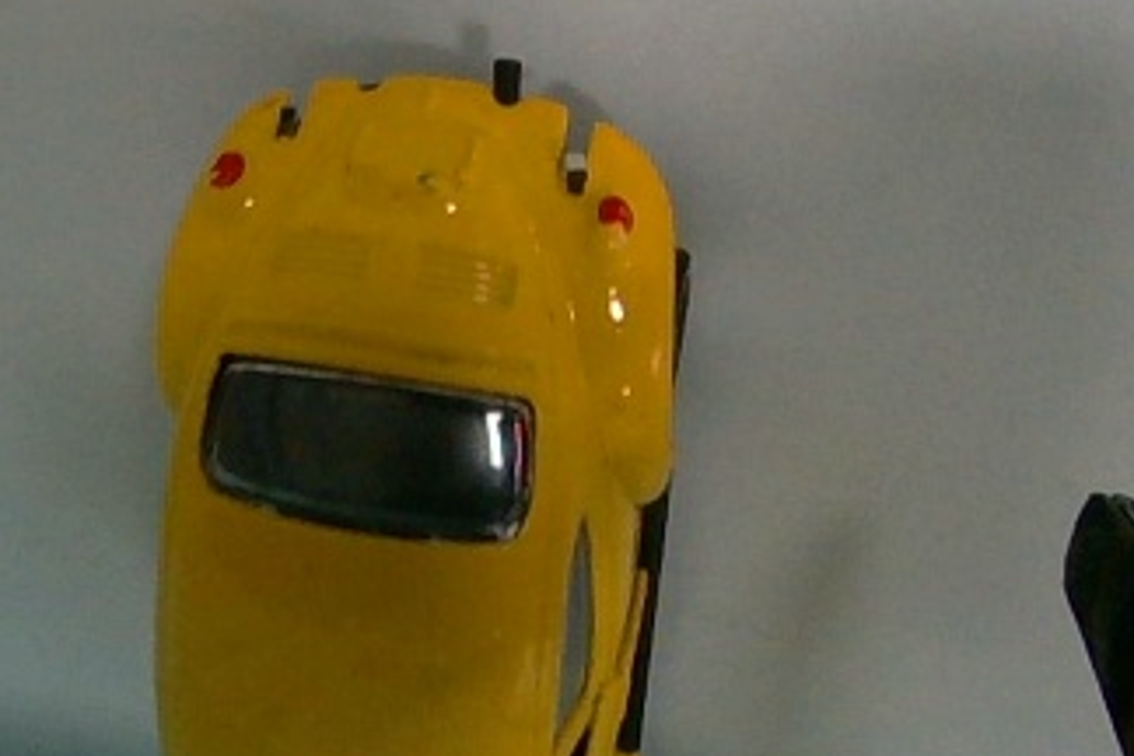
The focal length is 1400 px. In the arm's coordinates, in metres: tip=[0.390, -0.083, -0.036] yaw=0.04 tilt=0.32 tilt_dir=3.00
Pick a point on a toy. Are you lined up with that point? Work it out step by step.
Toy: pixel (411, 582)
Going straight down, the gripper lands at: (481, 506)
Gap right in the image ≈ -0.002 m
Gap up in the image ≈ 0.000 m
Image right, in the arm's axes = (cos(yaw), sin(yaw)) = (cos(0.04), sin(0.04)) = (0.999, 0.040)
Image up, in the arm's axes = (-sin(yaw), cos(yaw)) = (-0.040, 0.999)
Move = gap right * image right + gap up * image up = -0.002 * (0.999, 0.040) + 0.000 * (-0.040, 0.999) = (-0.002, 0.000) m
Target = tip + move = (0.390, -0.083) + (-0.002, 0.000) = (0.388, -0.083) m
Length of the move = sqrt((-0.002)^2 + 0.000^2) = 0.002 m
Lined up (within 0.02 m)? 0.002 < 0.02, so yes
